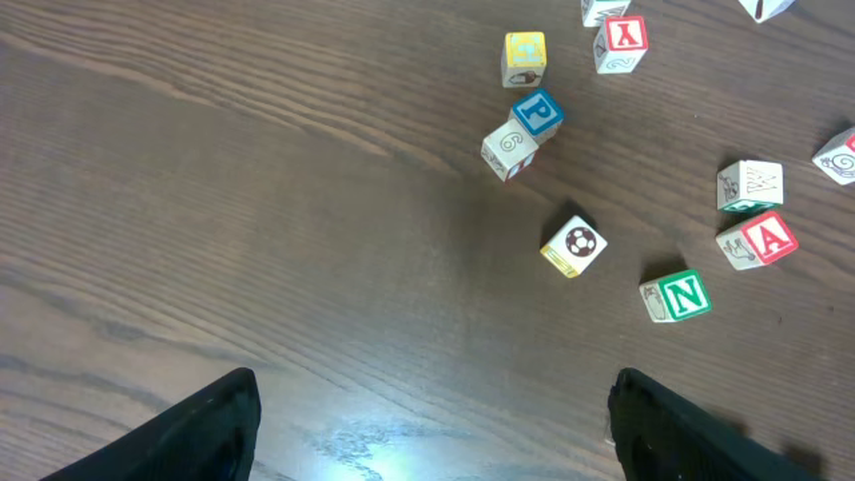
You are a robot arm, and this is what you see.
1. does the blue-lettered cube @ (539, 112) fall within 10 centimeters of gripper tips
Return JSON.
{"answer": false}
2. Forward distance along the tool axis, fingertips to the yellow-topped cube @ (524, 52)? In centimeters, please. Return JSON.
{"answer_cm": 29.5}
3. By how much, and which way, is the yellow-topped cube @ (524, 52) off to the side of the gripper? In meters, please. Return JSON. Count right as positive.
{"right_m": 0.073}
